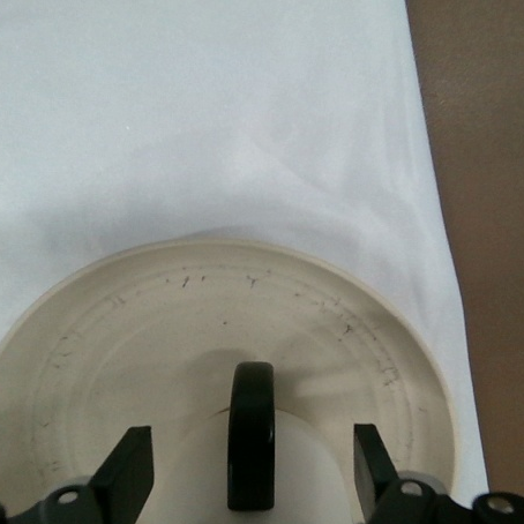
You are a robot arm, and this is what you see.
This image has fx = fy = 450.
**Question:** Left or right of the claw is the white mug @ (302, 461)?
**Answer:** right

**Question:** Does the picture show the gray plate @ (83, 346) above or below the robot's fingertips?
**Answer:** above

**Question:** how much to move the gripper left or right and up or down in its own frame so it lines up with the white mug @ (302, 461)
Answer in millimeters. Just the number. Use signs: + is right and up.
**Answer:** 20, -24

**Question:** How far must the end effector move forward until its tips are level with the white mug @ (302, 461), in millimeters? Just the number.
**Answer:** 29

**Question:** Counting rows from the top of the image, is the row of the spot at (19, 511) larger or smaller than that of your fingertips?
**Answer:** larger

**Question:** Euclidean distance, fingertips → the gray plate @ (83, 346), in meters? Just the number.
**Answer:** 0.106

